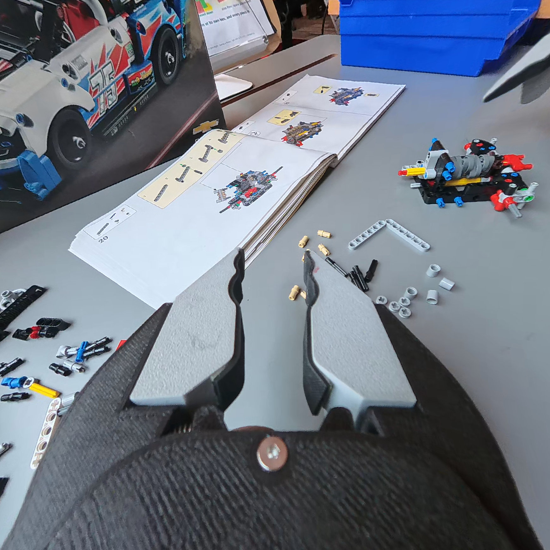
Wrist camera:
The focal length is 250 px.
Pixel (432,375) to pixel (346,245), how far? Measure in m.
About 0.176 m, straight-line.
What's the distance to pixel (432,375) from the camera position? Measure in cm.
The depth is 6.8 cm.
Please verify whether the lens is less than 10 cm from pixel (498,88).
no
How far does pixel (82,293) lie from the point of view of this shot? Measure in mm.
236 mm or so.
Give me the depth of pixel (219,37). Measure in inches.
Its depth is about 16.6 in.
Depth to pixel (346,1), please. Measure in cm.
It's roughly 48.6 cm from the lens.
